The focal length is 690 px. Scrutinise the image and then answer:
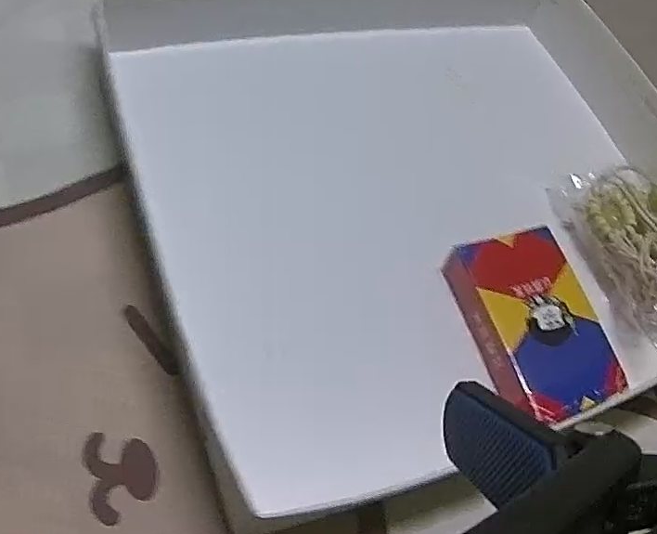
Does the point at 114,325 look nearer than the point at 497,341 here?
Yes

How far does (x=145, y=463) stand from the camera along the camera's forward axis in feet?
0.815

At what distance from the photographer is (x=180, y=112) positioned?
34.6 cm

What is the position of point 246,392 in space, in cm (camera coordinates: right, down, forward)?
(-3.2, 5.1, 27.6)

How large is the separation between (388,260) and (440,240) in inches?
1.29

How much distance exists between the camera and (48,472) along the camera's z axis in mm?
235

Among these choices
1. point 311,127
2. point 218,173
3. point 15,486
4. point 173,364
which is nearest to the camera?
point 15,486

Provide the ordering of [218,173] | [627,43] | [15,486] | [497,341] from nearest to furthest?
[15,486]
[497,341]
[218,173]
[627,43]

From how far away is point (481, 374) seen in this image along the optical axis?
30.9 centimetres

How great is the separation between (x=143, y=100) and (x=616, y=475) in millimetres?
312

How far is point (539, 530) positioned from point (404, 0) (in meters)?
0.390

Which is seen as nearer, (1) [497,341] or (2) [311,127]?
(1) [497,341]

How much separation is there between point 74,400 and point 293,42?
0.248 m

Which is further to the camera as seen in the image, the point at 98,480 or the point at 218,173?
the point at 218,173

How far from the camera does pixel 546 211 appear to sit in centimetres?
37.4

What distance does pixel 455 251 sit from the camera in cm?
32.1

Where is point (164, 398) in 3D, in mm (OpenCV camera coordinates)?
(-63, 52, 265)

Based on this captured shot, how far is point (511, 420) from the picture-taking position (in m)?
0.121

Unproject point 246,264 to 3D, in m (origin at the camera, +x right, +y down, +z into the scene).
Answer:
(-0.037, -0.001, 0.308)

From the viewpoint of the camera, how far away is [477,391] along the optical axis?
0.138 m

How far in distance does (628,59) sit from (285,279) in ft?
0.894

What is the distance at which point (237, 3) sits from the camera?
36.5 centimetres

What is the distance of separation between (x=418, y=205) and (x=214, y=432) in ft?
0.587
